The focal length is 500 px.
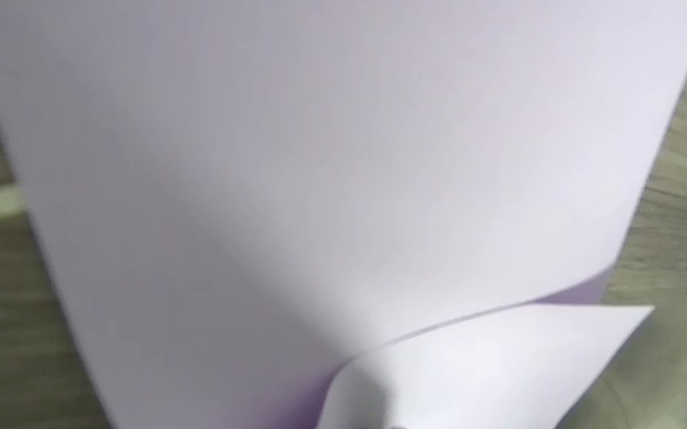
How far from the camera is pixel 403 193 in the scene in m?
0.074

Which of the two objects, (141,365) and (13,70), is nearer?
(13,70)

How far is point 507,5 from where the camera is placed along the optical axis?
64 mm

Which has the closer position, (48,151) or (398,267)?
(48,151)

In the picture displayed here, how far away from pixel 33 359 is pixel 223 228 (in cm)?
2.4

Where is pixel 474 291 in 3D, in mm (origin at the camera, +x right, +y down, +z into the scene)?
(25, 13, 95)

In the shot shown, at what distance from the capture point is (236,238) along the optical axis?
6.3 centimetres

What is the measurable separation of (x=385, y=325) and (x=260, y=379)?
0.022m

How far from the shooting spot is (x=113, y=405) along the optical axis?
0.066m

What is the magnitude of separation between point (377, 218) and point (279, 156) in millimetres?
19

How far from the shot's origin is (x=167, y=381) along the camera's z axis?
0.068 meters

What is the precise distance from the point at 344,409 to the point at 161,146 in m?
0.056

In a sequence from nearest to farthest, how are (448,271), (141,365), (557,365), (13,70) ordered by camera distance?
(13,70)
(141,365)
(448,271)
(557,365)

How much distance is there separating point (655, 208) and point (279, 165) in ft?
0.344

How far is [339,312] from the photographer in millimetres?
79

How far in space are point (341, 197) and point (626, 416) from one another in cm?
17.0

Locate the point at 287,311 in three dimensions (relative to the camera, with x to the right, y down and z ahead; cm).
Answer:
(-0.8, 1.3, 7.3)

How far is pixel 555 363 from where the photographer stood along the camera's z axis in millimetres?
128

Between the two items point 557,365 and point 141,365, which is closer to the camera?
point 141,365

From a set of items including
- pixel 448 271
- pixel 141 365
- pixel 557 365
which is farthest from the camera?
pixel 557 365

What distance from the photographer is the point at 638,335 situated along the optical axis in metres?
0.154

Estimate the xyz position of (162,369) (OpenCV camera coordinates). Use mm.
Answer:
(-23, 18, 67)

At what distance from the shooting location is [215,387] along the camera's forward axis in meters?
0.073
